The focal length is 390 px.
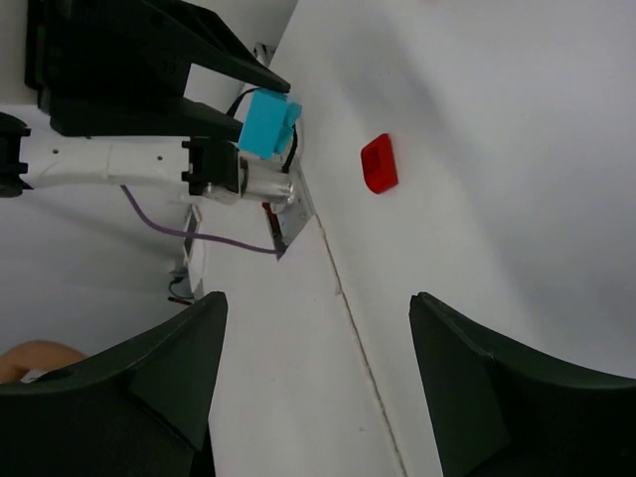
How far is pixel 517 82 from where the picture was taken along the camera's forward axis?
1.051ft

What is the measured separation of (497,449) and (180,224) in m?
1.272

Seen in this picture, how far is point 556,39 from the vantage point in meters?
0.296

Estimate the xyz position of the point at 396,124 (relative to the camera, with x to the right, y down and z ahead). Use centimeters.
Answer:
(8.0, -13.4, 44.0)

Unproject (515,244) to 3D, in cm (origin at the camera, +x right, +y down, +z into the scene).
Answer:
(15.4, 0.1, 31.6)

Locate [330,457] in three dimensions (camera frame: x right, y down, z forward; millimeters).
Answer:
(7, 278, 504)

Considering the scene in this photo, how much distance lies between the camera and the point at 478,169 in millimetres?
347

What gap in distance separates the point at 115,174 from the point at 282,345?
1.136 feet

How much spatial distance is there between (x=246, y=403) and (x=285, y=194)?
1.336 feet

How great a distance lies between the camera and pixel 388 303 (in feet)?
1.429

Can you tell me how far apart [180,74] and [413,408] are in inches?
14.38

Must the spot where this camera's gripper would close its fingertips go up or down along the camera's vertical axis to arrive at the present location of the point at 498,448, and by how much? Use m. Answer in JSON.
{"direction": "down", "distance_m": 0.019}

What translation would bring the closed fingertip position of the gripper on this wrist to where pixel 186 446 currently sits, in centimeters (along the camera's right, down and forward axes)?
(-3.4, 3.2, -4.6)

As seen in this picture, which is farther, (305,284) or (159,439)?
(305,284)

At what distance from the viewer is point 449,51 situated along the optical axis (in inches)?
15.02

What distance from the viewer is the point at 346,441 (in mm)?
478

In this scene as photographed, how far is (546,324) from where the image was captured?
0.959ft

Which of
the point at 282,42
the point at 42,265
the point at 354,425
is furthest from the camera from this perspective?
the point at 42,265

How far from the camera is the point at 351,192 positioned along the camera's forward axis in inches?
19.78

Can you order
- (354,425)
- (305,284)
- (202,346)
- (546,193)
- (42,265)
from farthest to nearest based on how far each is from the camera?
(42,265) → (305,284) → (354,425) → (546,193) → (202,346)

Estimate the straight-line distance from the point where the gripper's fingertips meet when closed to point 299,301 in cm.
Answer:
44.4

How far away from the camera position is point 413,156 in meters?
0.415

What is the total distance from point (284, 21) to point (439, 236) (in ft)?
2.023

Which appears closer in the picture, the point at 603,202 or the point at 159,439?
the point at 159,439

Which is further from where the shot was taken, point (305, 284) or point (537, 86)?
point (305, 284)

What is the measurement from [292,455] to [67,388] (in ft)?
1.964

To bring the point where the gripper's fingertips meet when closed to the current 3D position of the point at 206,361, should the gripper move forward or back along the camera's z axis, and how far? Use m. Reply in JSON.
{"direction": "back", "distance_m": 0.028}
